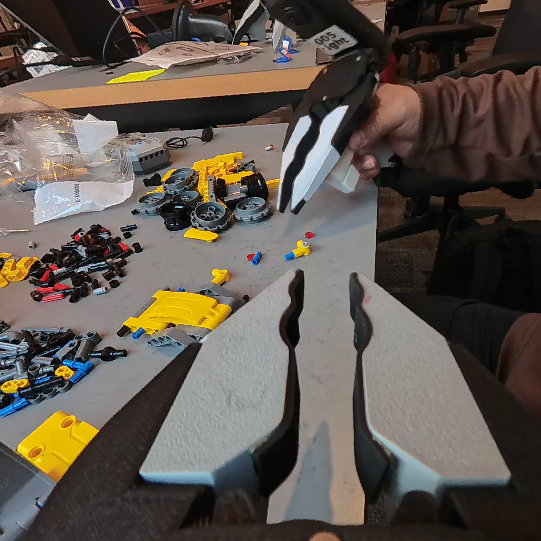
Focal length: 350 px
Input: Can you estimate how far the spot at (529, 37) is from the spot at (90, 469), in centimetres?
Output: 138.0 centimetres
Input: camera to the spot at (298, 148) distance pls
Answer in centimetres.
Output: 35.0 centimetres
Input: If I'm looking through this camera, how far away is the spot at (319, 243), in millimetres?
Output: 333 millimetres
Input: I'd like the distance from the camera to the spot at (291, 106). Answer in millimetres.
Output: 704 millimetres
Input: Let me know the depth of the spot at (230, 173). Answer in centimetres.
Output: 49.1 centimetres
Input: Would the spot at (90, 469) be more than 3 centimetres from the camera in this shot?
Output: Yes
